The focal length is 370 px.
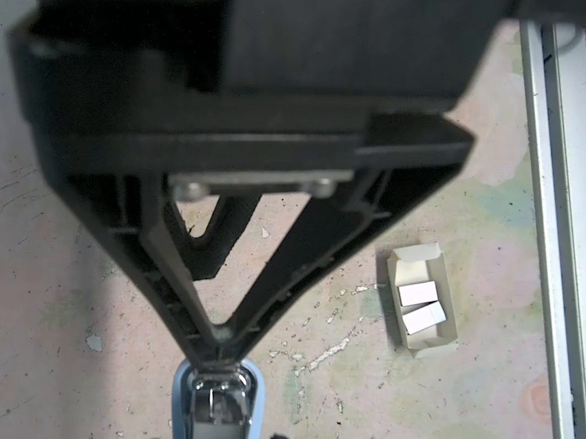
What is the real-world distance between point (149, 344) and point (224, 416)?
0.545 feet

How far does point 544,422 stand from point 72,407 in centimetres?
31.7

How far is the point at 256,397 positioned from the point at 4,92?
27.1cm

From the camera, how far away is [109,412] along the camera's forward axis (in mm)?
228

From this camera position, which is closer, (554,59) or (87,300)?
(87,300)

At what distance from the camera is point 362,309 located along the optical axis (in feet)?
0.88

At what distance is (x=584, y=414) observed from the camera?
0.947 feet

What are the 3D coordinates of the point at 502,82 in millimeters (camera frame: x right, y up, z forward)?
(139, 88, 302)

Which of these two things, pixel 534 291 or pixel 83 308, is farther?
pixel 534 291

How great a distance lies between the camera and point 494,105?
300 mm

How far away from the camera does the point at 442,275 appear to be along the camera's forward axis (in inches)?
10.63

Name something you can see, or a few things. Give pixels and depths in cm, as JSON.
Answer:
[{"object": "staples", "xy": [423, 304], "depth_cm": 27.1}]

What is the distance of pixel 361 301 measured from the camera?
26.7cm

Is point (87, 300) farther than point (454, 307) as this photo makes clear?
No

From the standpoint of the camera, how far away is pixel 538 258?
294mm

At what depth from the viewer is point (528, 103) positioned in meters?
0.30

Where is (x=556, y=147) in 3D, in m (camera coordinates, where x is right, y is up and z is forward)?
(0.175, 0.045, 0.305)

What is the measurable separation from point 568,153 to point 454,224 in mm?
91
